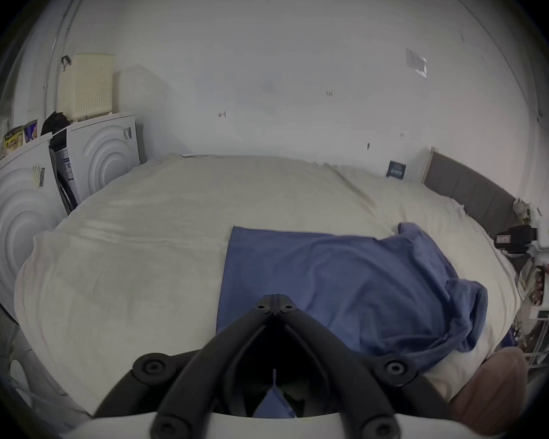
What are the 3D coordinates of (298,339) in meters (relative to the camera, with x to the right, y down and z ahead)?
(0.011, 0.055, 0.067)

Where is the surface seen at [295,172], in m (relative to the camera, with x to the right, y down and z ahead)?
(0.098, -0.219, 0.787)

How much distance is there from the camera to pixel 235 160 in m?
0.88

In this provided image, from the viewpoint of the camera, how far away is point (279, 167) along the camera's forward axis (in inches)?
32.60

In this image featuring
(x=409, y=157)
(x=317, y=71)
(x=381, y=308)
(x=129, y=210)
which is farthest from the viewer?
(x=409, y=157)

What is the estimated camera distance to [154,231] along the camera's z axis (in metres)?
0.35

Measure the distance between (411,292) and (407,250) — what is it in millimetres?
132

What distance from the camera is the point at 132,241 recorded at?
30.7 cm

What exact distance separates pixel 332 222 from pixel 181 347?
43.5 cm

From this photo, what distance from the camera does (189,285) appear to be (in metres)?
0.25

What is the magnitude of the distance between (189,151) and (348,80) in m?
1.15

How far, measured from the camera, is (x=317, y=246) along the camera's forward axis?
1.212ft

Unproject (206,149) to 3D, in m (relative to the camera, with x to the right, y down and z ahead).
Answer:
(-0.452, -0.465, 1.049)

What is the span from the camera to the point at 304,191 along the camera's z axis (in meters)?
0.61

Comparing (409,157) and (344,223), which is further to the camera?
(409,157)

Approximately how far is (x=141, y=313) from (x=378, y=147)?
142.3 cm

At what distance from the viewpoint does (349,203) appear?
0.56 metres

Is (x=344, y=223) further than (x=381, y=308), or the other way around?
(x=344, y=223)

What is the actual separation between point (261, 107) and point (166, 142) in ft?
2.29

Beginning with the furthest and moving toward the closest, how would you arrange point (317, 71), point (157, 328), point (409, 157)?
point (409, 157)
point (317, 71)
point (157, 328)

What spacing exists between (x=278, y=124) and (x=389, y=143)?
0.81m

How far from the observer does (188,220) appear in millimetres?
395

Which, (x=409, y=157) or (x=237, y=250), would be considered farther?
(x=409, y=157)
